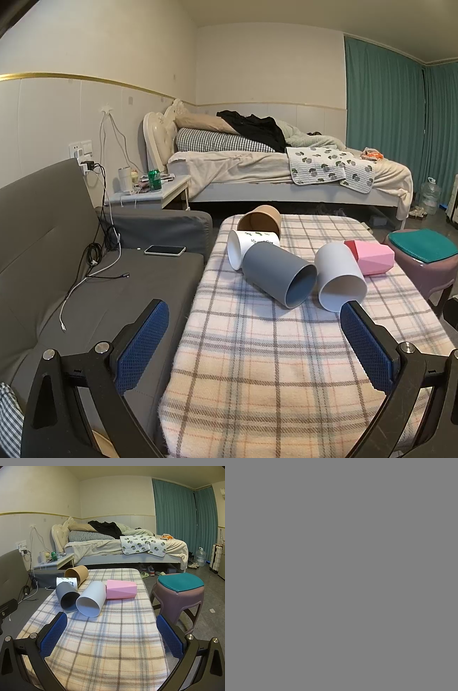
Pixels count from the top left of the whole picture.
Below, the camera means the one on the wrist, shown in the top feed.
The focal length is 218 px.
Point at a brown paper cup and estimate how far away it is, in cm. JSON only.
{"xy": [260, 220], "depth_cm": 43.6}
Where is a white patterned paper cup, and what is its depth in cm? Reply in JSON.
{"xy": [247, 247], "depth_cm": 36.1}
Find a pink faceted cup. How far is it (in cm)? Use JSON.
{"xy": [372, 257], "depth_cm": 33.2}
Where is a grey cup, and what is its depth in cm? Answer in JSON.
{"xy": [278, 277], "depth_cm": 28.6}
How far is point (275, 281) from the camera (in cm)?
29.0
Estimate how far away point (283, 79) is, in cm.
233.0
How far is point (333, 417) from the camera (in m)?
0.15
